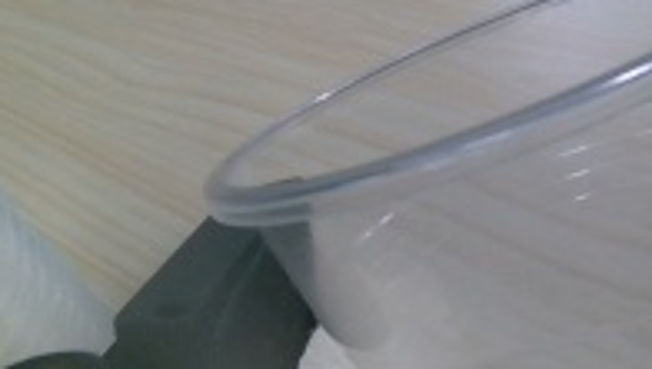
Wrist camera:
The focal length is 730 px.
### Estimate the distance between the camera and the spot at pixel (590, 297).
2.4 inches

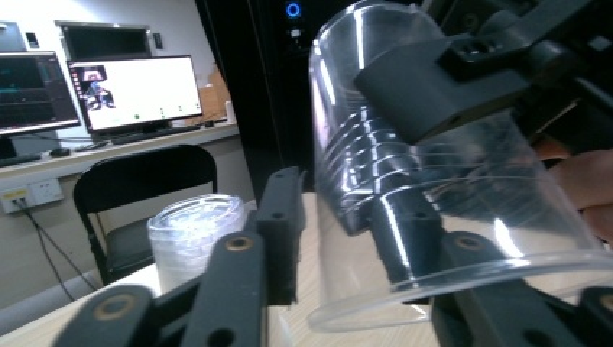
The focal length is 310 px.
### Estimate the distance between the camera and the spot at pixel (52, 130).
61.1 inches

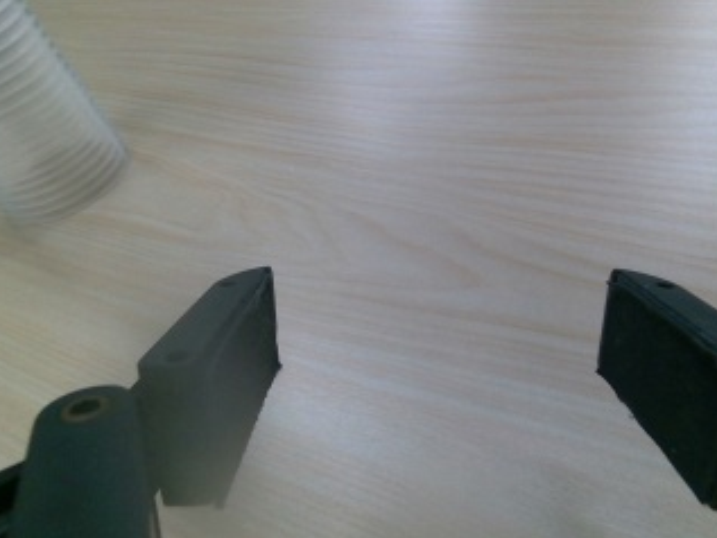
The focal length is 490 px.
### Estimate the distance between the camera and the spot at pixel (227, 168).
10.1 inches

